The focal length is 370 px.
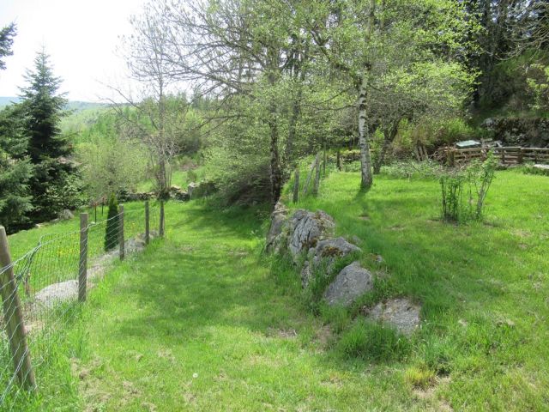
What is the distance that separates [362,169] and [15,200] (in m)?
15.9

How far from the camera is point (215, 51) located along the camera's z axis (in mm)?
15125

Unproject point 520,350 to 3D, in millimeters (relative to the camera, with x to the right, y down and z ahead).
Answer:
(2707, 1592, 4039)

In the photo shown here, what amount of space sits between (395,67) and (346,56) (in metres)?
2.35

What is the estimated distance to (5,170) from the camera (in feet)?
57.0

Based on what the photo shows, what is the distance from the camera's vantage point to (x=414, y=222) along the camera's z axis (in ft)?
29.0

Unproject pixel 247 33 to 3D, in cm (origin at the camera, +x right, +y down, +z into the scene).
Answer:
(-111, -706, 1506)

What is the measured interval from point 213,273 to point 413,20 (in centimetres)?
1050

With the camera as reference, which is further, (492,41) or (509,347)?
(492,41)

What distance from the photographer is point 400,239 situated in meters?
7.71

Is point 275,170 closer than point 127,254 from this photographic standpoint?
No

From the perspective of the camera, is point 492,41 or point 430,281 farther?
point 492,41

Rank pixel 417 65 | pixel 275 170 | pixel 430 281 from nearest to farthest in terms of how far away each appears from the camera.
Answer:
pixel 430 281 < pixel 417 65 < pixel 275 170

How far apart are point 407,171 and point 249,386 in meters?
13.1

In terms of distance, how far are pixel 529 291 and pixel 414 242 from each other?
238cm

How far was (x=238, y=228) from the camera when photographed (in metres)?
19.1

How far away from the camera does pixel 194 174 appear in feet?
131

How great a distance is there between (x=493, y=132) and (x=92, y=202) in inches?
1354

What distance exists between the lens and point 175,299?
760 cm

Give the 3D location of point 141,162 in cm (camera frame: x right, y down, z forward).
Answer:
(-1398, -454, 3844)

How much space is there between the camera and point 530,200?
10.1 meters

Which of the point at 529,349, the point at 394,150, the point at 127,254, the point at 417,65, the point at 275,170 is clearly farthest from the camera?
the point at 394,150

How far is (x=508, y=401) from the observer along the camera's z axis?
3453 millimetres
